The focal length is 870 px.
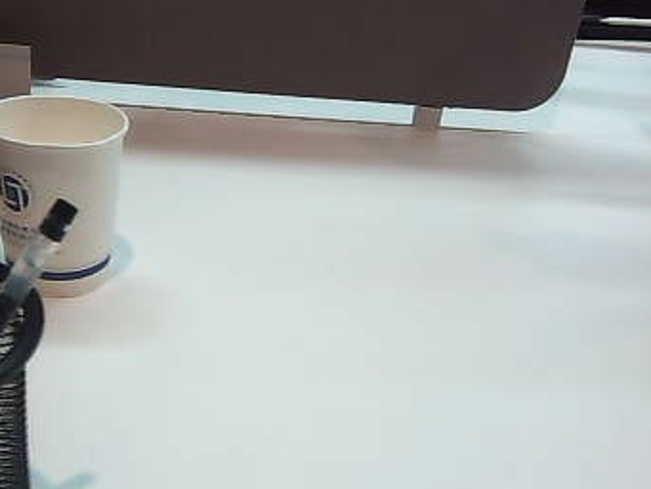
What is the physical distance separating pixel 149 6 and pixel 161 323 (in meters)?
0.34

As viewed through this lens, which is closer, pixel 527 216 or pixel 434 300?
pixel 434 300

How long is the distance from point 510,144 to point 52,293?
0.43 metres

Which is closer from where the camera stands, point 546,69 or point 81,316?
point 81,316

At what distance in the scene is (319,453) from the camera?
1.146ft

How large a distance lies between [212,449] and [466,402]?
0.12m

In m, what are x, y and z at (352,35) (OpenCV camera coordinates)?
(0.020, -0.162, 0.696)

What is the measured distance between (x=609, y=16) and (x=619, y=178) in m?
0.55

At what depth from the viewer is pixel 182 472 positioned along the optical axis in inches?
12.96

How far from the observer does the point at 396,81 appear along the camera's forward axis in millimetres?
716

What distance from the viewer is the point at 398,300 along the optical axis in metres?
0.47

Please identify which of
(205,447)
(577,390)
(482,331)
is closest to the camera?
(205,447)

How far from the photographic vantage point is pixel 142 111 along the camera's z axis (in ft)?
2.33

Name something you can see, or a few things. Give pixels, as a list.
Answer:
- white paper cup [54,193]

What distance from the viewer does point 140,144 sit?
2.105 ft

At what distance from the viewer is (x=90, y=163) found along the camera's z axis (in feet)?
1.32

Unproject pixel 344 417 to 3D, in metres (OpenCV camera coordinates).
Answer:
(0.008, 0.075, 0.374)

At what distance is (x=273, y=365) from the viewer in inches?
15.85
